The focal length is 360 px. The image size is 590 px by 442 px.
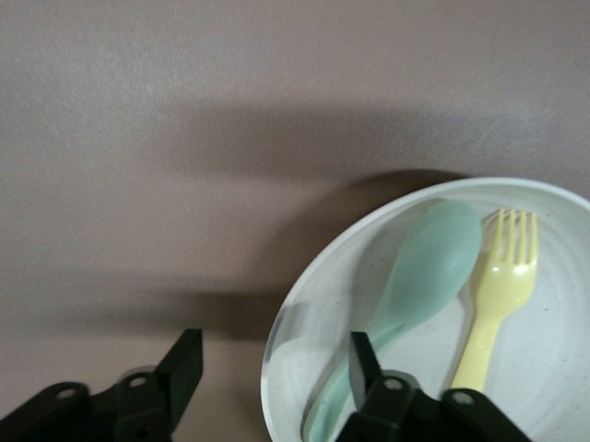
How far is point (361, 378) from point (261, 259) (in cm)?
7.3

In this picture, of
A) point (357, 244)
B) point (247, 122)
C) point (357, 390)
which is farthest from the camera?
point (357, 244)

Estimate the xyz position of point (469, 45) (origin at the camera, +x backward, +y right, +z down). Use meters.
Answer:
(-0.158, 0.077, -0.080)

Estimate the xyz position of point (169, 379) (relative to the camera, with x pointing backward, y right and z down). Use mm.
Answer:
(-121, -44, 53)

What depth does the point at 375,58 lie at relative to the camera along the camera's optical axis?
0.15 metres

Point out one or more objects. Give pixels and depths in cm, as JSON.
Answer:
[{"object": "fork", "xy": [498, 284], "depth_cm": 18.0}, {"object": "plate", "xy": [554, 304], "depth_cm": 20.0}, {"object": "spoon", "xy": [423, 268], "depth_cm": 16.6}]

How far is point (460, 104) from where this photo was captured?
16.5cm

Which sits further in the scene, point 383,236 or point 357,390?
point 383,236

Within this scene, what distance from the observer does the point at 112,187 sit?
157mm

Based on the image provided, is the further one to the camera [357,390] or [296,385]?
[296,385]

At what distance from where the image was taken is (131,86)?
0.15 meters

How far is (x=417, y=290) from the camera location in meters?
0.17

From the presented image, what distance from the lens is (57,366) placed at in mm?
177

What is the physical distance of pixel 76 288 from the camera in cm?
16.7

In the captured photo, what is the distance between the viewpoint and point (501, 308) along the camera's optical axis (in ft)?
0.60

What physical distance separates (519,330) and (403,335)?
70 millimetres

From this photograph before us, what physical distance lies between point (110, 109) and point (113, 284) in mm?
80

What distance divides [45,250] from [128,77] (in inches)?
3.41
